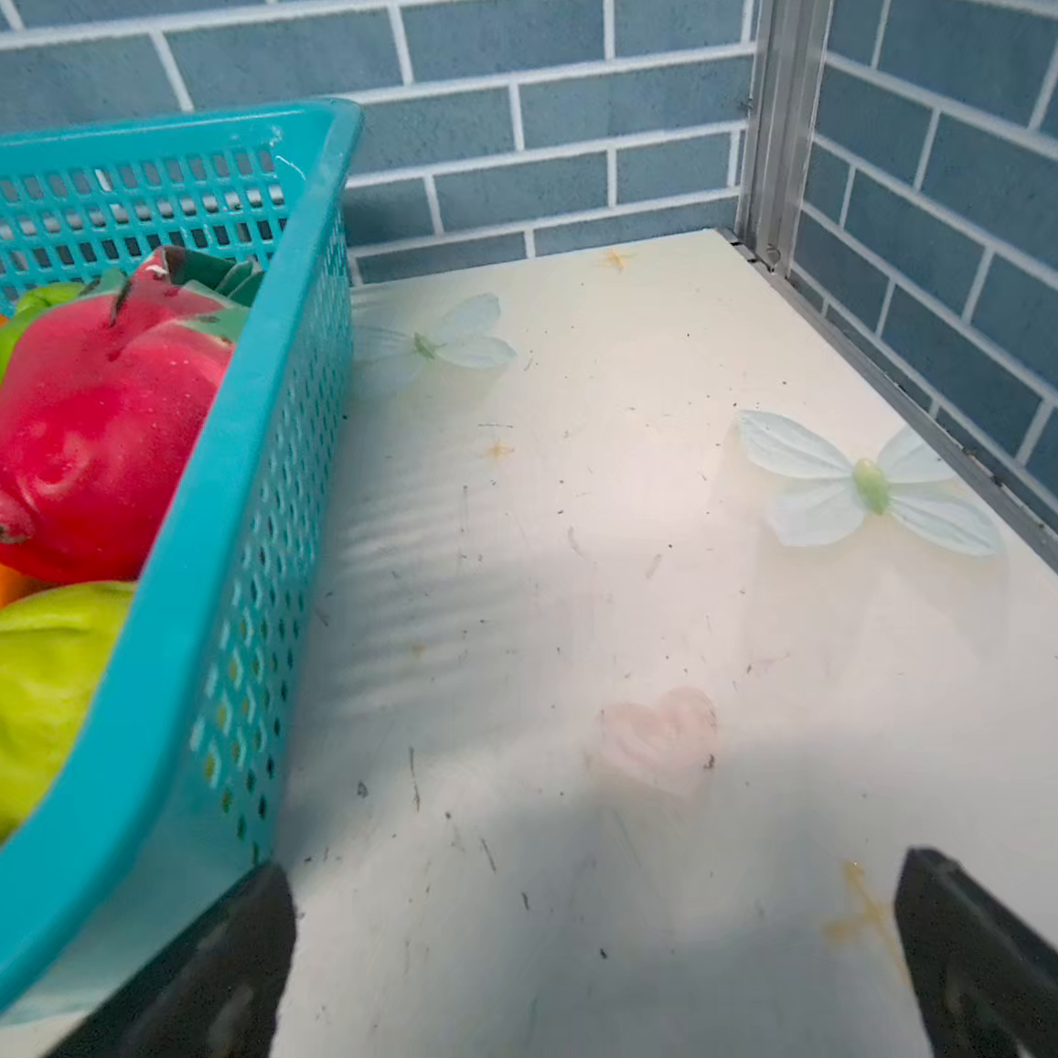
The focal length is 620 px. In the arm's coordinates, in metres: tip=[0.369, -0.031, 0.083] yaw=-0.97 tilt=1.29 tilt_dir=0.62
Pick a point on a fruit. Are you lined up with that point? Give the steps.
Fruit: pixel (74, 455)
Where the gripper would land if lowered vertically: (600, 1010)
Offset right in the picture ≈ -0.130 m
Offset up in the picture ≈ 0.095 m
Picture right, in the arm's axes = (cos(yaw), sin(yaw)) = (cos(-0.97), sin(-0.97)) = (0.565, -0.825)
Picture up, in the arm's axes = (-sin(yaw), cos(yaw)) = (0.825, 0.565)
Move = offset right × picture right + offset up × picture up = -0.130 × (0.565, -0.825) + 0.095 × (0.825, 0.565) = (0.005, 0.161) m
New position = tip + move = (0.369, -0.031) + (0.005, 0.161) = (0.374, 0.130) m
Distance to move = √(0.005² + 0.161²) = 0.161 m
Lined up (within 0.02 m)? 0.161 ≥ 0.02, so no
